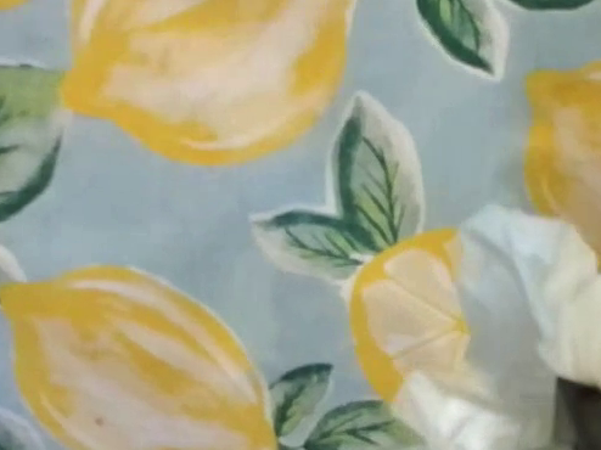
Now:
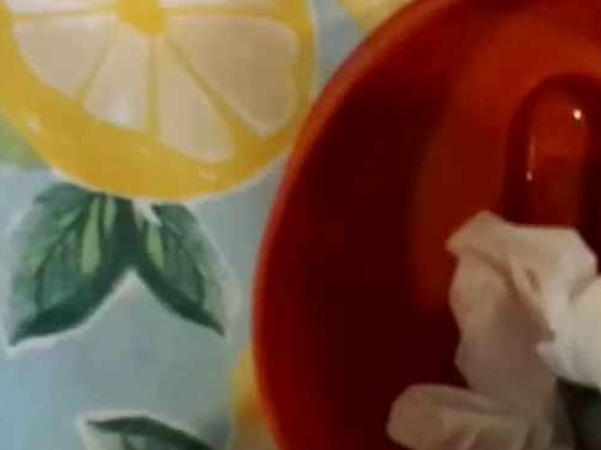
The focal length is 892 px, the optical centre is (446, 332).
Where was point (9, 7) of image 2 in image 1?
[389, 354]
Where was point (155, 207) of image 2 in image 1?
hidden
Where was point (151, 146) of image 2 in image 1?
hidden
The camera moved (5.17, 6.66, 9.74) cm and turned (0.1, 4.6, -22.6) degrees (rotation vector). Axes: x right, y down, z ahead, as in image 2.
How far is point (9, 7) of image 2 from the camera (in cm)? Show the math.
In image 1: (389, 354)
Lens distortion: small
With the camera's turn undone = (389, 354) rotated by (-0.1, -4.6, 22.6) degrees = (314, 318)
Parallax in y = 318 - 7 = 311 px
Pixels from centre = 318 - 332 = -14 px
Depth = (focal length * move down - pixels from centre * move ahead) / parallax = (892 * 6.66 - (-14) * 9.74) / 311 = (5940.72 - (-136.36)) / 311 = 6077.08 / 311 = 19.5 cm
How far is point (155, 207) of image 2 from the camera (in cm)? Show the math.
In image 1: hidden, so can't triangulate
Depth: about 21.0 cm
